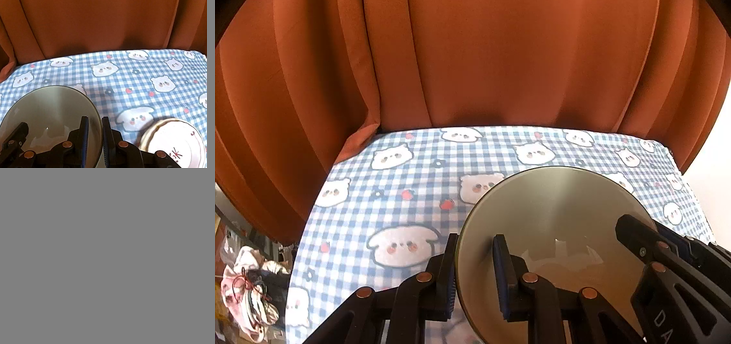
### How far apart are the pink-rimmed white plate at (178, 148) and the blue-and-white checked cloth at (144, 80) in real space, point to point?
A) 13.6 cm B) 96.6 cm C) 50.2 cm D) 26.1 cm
D

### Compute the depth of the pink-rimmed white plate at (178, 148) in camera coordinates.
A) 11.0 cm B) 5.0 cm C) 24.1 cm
C

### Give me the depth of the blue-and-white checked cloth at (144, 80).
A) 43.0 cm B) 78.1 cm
A

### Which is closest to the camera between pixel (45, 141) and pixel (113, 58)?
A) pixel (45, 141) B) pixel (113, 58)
A

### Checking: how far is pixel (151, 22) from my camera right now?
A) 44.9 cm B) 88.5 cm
A

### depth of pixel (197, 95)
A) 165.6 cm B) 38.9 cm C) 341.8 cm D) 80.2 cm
B

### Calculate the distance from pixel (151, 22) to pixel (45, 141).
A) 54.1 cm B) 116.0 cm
A

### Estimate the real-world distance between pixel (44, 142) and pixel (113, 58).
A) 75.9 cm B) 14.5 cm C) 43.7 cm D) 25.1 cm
C

